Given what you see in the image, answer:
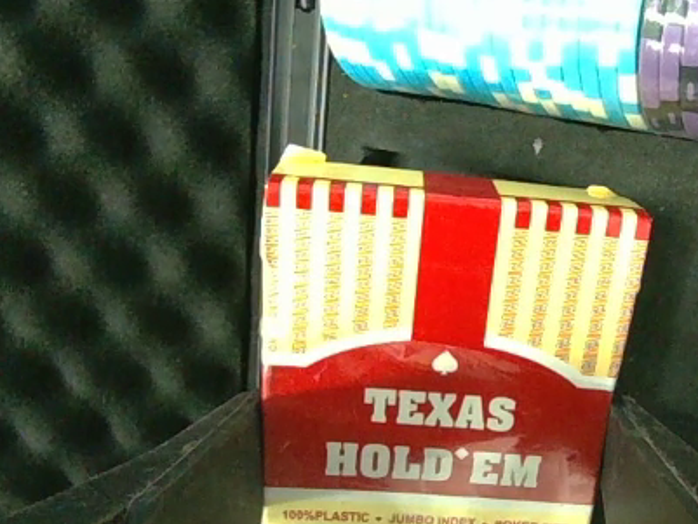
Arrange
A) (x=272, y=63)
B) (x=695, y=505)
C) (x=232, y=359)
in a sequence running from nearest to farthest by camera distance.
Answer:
1. (x=695, y=505)
2. (x=272, y=63)
3. (x=232, y=359)

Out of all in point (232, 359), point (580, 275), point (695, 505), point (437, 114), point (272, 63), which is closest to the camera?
point (695, 505)

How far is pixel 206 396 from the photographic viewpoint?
0.22 metres

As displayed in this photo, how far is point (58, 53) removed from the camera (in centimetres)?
19.4

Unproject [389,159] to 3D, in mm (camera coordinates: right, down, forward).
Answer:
(10, -23, 175)

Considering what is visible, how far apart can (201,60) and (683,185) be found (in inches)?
4.83

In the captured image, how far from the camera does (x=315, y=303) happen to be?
0.426 ft

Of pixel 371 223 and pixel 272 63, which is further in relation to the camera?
pixel 272 63

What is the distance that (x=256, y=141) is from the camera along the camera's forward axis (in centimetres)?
20.3

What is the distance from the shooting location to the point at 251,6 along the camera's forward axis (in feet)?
0.64

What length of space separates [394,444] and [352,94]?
8.1 cm

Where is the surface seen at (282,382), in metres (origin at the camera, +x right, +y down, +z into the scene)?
(-0.011, 0.021, 0.135)

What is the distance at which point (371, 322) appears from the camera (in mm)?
130

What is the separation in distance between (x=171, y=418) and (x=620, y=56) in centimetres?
16.1

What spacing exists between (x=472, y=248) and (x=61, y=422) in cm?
14.5

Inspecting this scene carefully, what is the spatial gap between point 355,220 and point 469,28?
1.65 inches

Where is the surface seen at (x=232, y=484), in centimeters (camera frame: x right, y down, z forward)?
(-1.8, 3.5, 12.1)

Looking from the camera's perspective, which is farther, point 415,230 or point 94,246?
point 94,246

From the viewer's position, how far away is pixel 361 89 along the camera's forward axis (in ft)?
0.57

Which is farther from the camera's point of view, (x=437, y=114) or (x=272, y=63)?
(x=272, y=63)

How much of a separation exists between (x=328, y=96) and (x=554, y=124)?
5.8 centimetres

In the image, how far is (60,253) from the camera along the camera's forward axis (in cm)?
20.7

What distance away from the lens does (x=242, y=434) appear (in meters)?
0.13
